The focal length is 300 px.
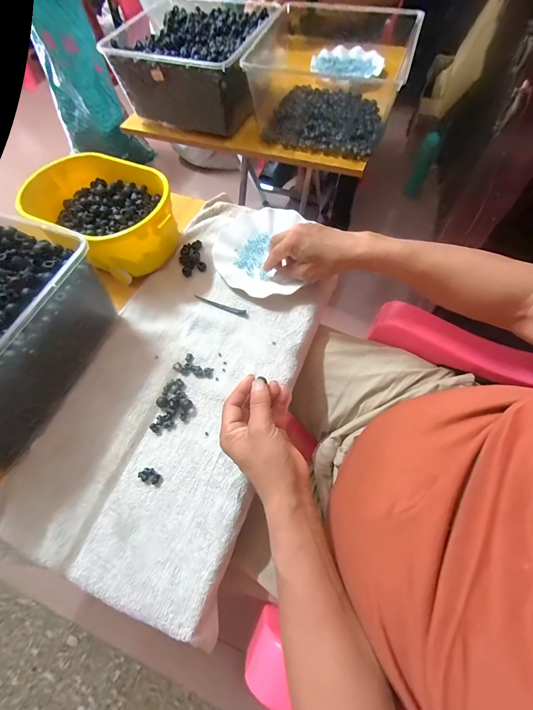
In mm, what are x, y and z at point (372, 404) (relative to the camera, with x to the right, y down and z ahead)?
(159, 75, 453)

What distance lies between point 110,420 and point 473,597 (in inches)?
16.11

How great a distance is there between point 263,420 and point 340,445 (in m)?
0.17

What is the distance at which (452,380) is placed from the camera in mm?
436

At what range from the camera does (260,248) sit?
0.52 m

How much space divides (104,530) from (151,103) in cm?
85.3

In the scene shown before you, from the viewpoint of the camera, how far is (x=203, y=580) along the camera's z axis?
323 millimetres

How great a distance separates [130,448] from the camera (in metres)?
0.39

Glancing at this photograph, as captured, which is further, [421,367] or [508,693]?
[421,367]

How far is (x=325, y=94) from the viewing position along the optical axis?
71.9cm

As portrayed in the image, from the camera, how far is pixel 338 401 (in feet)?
1.55

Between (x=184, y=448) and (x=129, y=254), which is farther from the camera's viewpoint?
(x=129, y=254)

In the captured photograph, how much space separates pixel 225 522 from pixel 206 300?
0.31 m

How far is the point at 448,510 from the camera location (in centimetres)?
23.8

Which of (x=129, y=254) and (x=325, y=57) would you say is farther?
(x=325, y=57)

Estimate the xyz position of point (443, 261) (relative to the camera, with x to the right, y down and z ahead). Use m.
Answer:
(0.238, -0.126, 0.406)

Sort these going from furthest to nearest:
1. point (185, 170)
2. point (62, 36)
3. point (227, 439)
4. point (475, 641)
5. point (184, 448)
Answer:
point (185, 170) → point (62, 36) → point (184, 448) → point (227, 439) → point (475, 641)

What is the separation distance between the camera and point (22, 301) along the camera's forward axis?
14.09 inches

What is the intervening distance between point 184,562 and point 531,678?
0.955 ft

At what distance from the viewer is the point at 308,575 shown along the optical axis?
266mm

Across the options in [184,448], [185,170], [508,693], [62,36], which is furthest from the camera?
[185,170]

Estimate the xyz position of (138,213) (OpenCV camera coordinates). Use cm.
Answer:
(-20.2, -22.3, 47.6)

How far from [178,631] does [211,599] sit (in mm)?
39
